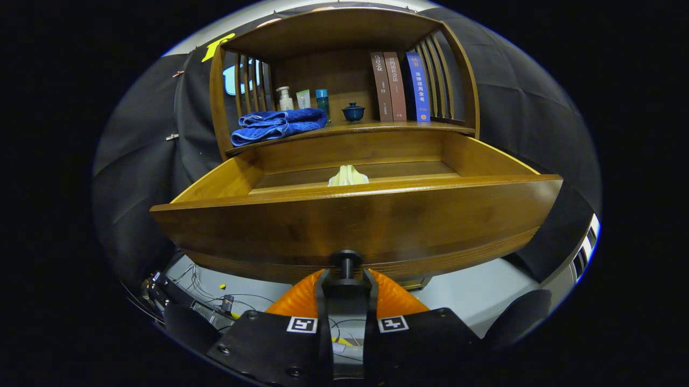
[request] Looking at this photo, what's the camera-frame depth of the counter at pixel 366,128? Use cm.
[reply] That's 27.6 cm.
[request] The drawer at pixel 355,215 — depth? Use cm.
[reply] That's 11.9 cm.
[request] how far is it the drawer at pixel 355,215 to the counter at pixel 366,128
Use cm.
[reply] I'd say 22.1 cm.
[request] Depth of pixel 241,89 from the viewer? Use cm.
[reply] I'd estimate 32.0 cm.
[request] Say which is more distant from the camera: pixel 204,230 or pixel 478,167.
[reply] Looks like pixel 478,167.
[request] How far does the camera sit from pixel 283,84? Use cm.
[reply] 47.9 cm or so.
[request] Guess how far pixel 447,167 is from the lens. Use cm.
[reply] About 37.0 cm from the camera.
